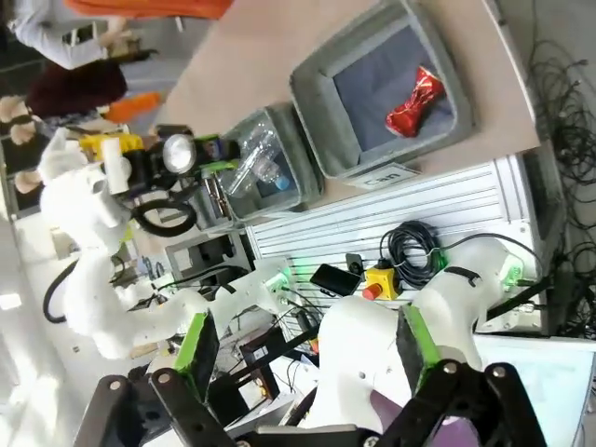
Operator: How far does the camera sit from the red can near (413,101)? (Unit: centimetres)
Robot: Roughly 45.8 cm from the viewpoint.
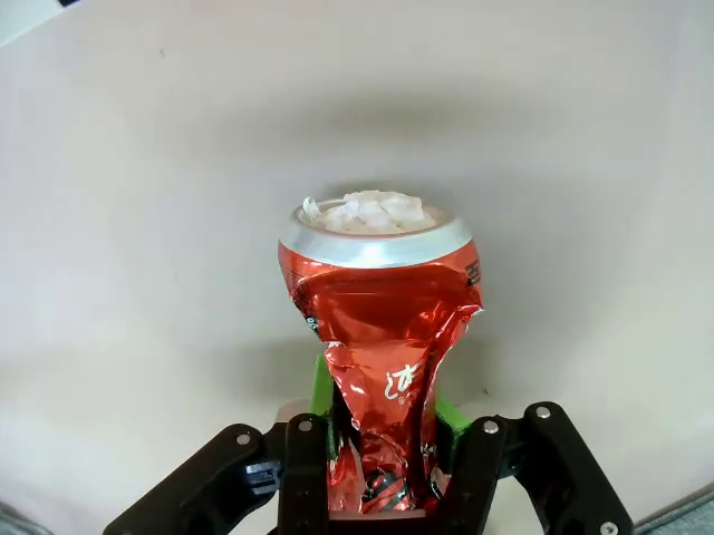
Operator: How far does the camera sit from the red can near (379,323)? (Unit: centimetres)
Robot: Roughly 10.8 cm from the viewpoint.
